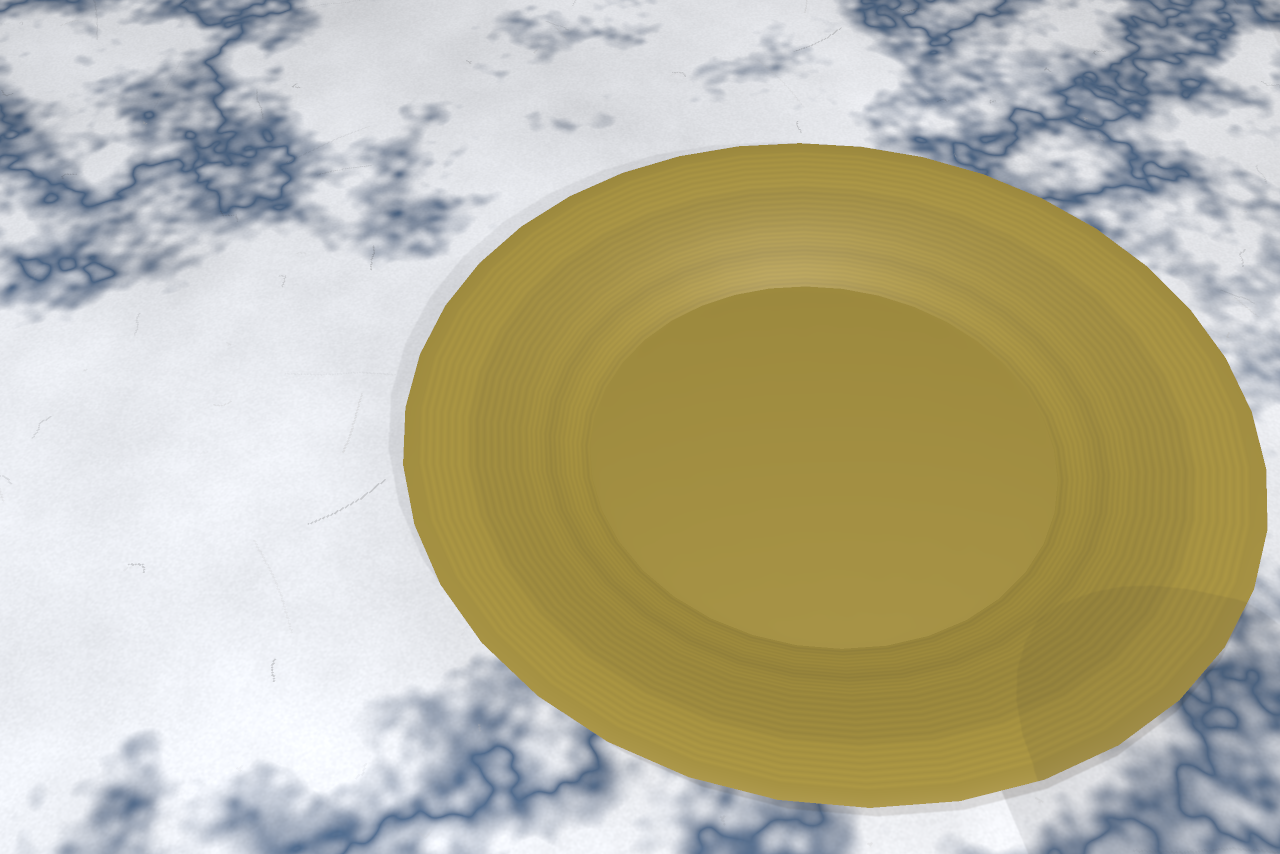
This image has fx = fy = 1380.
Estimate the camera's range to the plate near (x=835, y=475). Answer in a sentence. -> The plate near (x=835, y=475) appears at a camera distance of 11.5in.
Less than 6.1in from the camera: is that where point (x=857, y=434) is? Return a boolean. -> False
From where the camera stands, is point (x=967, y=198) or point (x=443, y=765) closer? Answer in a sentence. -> In the depth comparison of point (x=967, y=198) and point (x=443, y=765), the closer one is point (x=443, y=765).
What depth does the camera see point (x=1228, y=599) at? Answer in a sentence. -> In camera coordinates, point (x=1228, y=599) has a depth of 10.1in.
